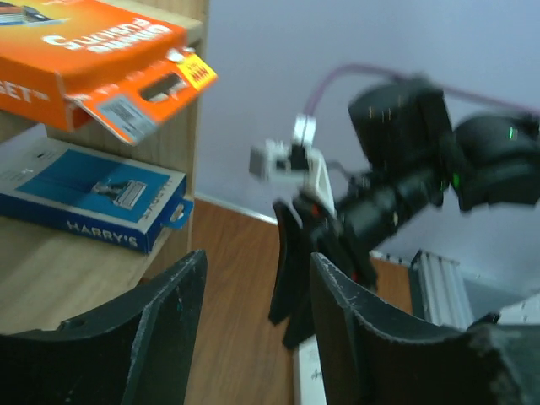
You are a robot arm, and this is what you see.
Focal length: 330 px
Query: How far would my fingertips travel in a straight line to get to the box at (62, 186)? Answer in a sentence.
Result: The gap from the gripper tips to the box at (62, 186) is around 31.0 cm.
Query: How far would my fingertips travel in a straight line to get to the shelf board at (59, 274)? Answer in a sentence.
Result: The gap from the gripper tips to the shelf board at (59, 274) is around 26.0 cm.
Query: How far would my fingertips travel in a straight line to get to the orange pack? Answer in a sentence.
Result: The gap from the gripper tips to the orange pack is around 11.0 cm.
